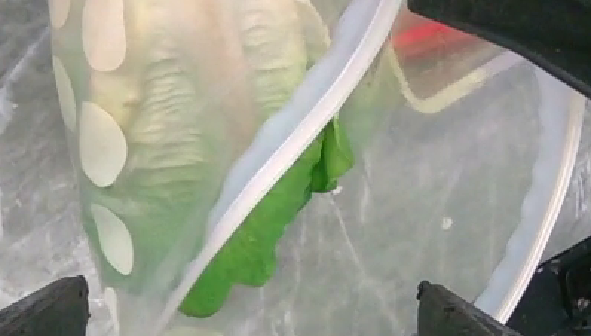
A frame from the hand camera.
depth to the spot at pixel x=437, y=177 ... 52.0 cm
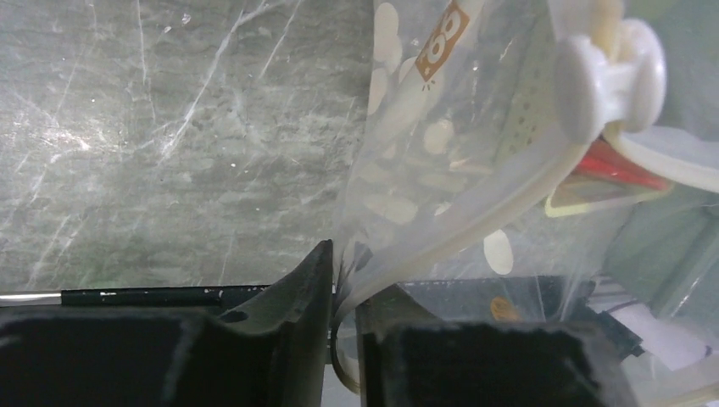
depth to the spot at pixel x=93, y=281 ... 28.1 cm
